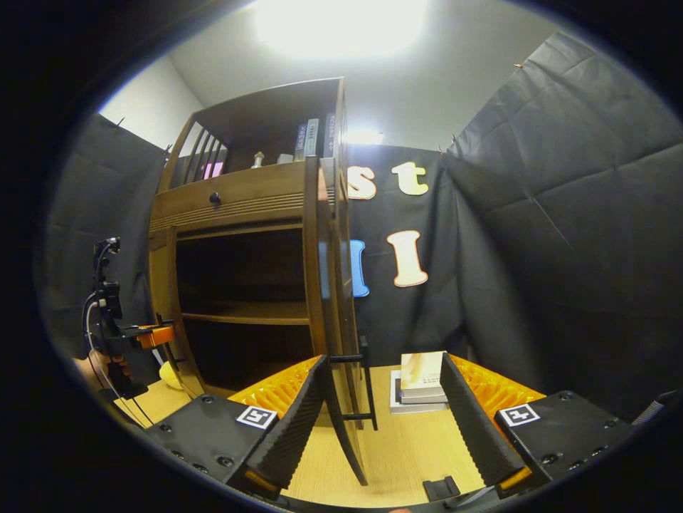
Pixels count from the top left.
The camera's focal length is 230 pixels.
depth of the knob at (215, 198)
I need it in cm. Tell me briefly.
45.2 cm, roughly.

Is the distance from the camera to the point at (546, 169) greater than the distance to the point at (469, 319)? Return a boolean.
false

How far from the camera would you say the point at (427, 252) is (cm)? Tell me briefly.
108.2 cm from the camera.

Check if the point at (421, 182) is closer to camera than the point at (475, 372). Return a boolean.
false

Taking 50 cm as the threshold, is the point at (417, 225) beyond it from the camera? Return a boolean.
true

